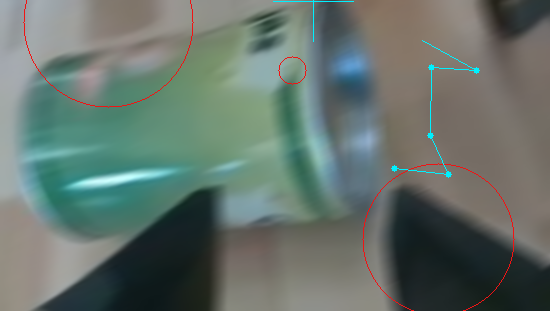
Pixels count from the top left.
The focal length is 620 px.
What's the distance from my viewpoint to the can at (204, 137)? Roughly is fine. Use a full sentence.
Looking through the camera, the can at (204, 137) is about 17 centimeters away.

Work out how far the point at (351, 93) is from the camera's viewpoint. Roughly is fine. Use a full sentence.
Seen from the camera, the point at (351, 93) lies at a depth of 20 centimeters.

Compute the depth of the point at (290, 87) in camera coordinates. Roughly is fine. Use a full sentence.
Relative to the camera, the point at (290, 87) sits at a depth of 16 centimeters.

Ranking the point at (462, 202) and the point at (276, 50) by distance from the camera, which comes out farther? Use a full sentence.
Checking the point at (462, 202) against the point at (276, 50), the farther from the camera turns out to be the point at (462, 202).

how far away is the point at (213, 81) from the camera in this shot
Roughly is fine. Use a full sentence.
The depth of the point at (213, 81) is 17 centimeters.

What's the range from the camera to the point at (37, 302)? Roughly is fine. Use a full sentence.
The point at (37, 302) sits 24 centimeters from the camera.

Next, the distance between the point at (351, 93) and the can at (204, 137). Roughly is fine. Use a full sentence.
The 3D distance between the point at (351, 93) and the can at (204, 137) comes to 5 centimeters.

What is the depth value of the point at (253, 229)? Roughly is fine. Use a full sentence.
Measured from the camera, the point at (253, 229) is 22 centimeters away.

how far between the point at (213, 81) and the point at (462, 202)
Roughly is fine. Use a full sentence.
The estimated distance from the point at (462, 202) to the point at (213, 81) is 9 centimeters.

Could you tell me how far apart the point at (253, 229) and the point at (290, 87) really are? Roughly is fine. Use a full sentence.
The segment joining the point at (253, 229) and the point at (290, 87) has a length of 7 centimeters.

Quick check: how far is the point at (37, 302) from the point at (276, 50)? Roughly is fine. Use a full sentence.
distance from the point at (37, 302) to the point at (276, 50) is roughly 15 centimeters

